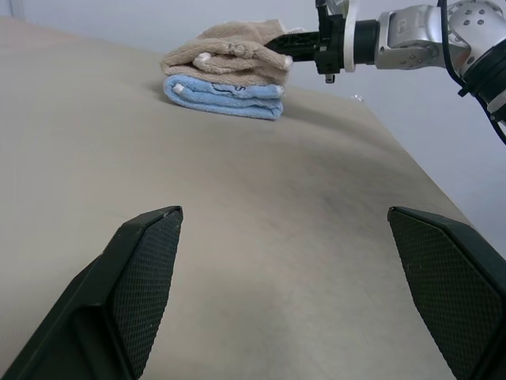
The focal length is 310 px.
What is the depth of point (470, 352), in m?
0.064
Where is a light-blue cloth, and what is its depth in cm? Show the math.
Position in the image: (258, 102)
Endpoints: (164, 91), (282, 103)
Apparent size = sqrt((282 - 164)^2 + (103 - 91)^2) = 119 px
True size: about 14.1 cm
Distance = focal length * true size / apparent size = 310 * 14.1 / 119 = 36.7 cm
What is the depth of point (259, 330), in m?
0.140
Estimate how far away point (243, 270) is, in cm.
16.7
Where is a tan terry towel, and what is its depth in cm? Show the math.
Position in the image: (229, 55)
Endpoints: (166, 54), (275, 52)
Apparent size = sqrt((275 - 166)^2 + (54 - 52)^2) = 109 px
True size: about 13.2 cm
Distance = focal length * true size / apparent size = 310 * 13.2 / 109 = 37.5 cm
